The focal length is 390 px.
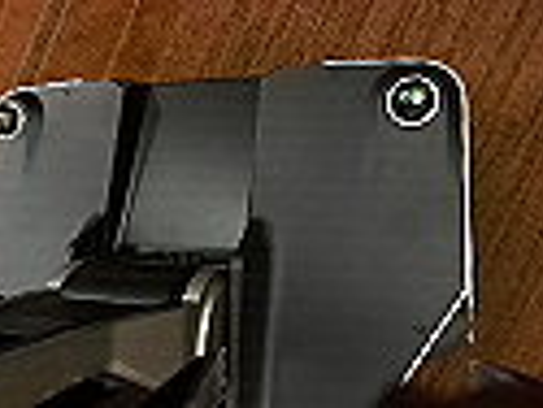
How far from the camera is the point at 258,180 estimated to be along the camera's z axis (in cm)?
42.6

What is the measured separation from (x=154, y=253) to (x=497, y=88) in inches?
23.63

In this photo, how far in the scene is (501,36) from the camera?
2.074ft

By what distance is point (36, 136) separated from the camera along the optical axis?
54.3 cm

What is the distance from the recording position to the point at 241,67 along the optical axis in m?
0.744

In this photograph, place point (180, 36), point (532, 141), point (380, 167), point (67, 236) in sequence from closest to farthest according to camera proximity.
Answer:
1. point (380, 167)
2. point (67, 236)
3. point (532, 141)
4. point (180, 36)

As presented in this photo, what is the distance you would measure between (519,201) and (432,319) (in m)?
0.384

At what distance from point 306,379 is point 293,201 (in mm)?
177

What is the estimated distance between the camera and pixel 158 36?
2.588ft

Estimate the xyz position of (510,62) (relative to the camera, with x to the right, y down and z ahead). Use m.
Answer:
(0.399, -0.236, 0.634)

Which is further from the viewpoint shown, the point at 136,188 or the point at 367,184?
the point at 136,188

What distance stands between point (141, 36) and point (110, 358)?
2.282 ft

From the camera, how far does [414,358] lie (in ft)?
1.196

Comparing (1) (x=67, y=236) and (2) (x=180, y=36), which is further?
(2) (x=180, y=36)

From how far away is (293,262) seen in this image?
1.310 feet

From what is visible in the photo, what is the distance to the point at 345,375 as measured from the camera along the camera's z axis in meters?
0.375

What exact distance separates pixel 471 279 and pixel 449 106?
174 mm

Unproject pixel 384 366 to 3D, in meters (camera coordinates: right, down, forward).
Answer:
(0.108, 0.156, 0.370)

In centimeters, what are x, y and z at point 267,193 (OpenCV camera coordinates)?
(-0.4, -1.2, 42.1)

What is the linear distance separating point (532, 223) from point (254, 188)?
1.607 feet

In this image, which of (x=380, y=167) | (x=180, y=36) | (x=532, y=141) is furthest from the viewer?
(x=180, y=36)

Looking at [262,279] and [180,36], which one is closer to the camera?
[262,279]

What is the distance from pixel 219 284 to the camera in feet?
1.201
